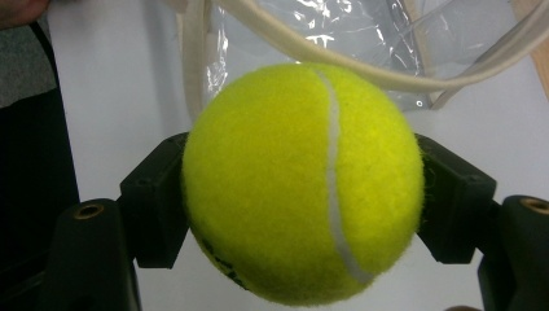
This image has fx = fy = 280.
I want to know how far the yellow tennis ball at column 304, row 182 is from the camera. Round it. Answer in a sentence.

The camera is 6 centimetres from the yellow tennis ball at column 304, row 182.

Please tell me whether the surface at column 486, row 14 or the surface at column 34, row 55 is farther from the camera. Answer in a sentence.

The surface at column 34, row 55 is more distant.

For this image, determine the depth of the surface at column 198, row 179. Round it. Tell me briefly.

Estimated at 7 centimetres.

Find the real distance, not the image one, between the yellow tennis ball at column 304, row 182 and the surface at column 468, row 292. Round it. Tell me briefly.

Looks like 31 centimetres.

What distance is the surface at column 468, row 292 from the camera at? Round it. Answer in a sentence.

The camera is 28 centimetres from the surface at column 468, row 292.

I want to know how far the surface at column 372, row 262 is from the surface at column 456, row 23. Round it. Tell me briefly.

Close to 34 centimetres.

